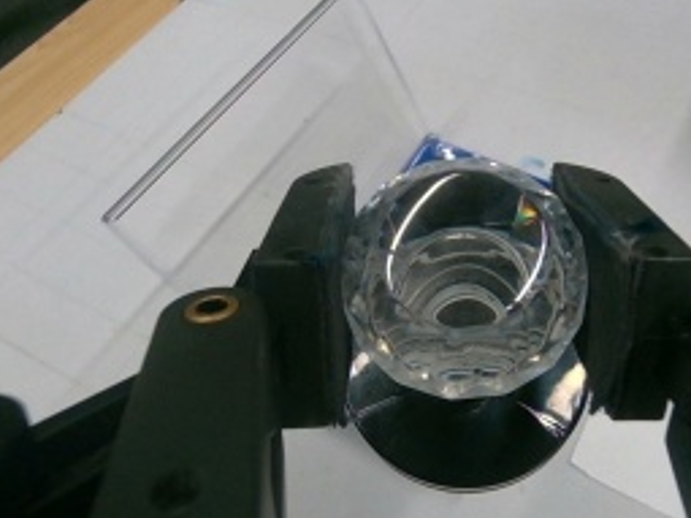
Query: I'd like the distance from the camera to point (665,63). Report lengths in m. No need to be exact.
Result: The depth is 0.31 m.
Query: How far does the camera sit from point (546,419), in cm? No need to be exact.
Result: I'd say 10 cm.
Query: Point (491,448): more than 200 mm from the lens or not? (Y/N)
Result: N
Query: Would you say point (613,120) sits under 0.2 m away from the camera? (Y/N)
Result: N
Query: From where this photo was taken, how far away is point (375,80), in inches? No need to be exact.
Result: Estimated at 13 in.
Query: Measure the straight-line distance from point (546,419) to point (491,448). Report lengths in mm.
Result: About 11 mm.
